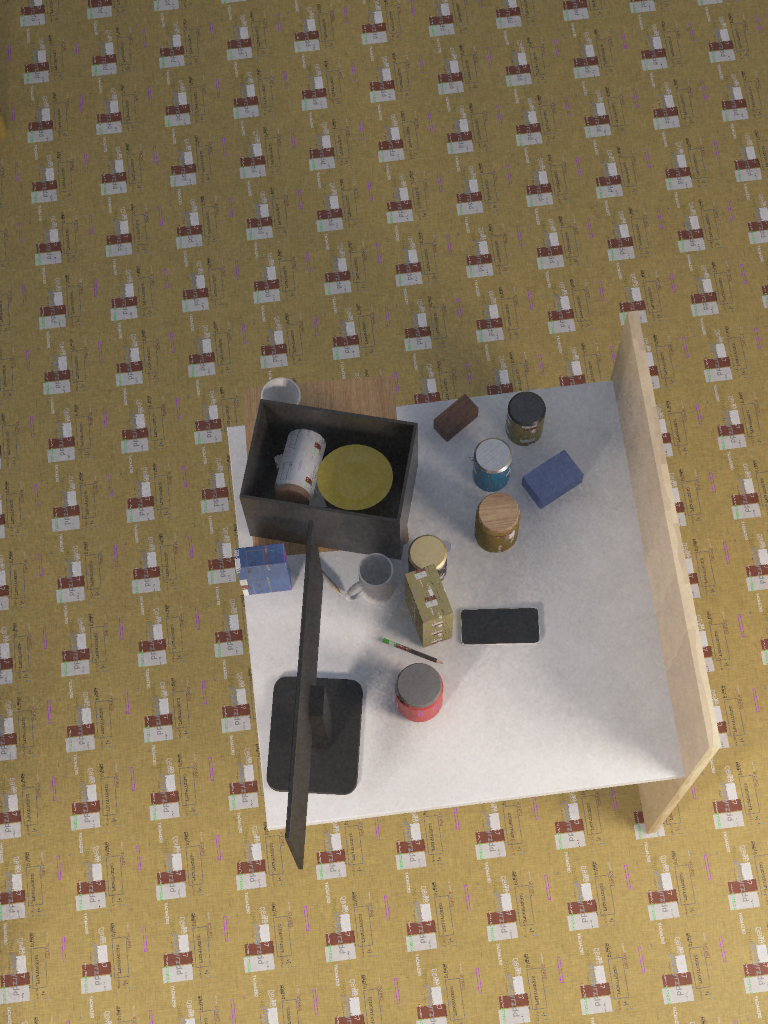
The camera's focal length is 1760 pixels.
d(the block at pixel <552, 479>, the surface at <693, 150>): 1.37 m.
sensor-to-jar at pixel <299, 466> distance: 3.33 m.
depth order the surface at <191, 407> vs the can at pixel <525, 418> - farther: The surface at <191, 407>.
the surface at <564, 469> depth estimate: 3.45 m.
